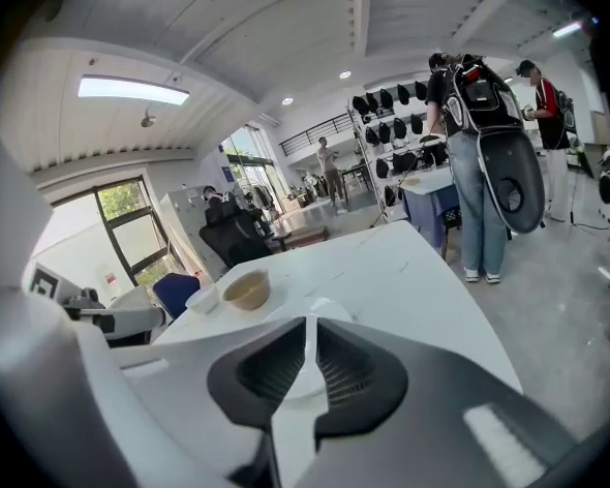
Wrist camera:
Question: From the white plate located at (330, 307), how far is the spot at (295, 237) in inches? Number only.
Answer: 112.0

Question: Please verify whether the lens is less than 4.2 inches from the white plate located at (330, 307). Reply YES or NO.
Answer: NO

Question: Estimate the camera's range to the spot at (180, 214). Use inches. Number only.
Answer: 84.0

